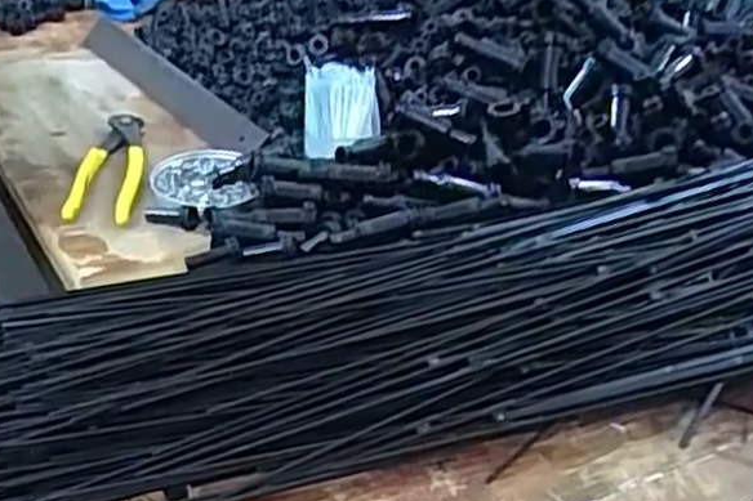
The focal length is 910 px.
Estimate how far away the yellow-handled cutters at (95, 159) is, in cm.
74.1
